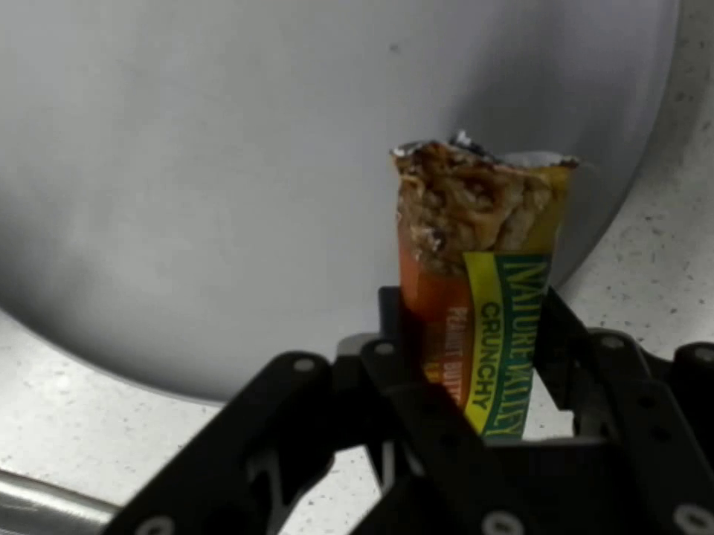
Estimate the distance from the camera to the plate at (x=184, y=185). Estimated at 19.8 centimeters.
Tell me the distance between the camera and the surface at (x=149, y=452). The depth is 24.6 centimeters.
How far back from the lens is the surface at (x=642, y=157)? 18.5 centimeters or so.
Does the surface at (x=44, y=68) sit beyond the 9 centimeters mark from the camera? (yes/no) Yes
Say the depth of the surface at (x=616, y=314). Somewhere near 22.5 centimeters.
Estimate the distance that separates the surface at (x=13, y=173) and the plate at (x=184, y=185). Around 5.8 centimeters, point to point.
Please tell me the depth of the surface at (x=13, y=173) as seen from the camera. 19.3 centimeters or so.
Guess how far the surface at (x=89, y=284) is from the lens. I'd estimate 20.8 centimeters.
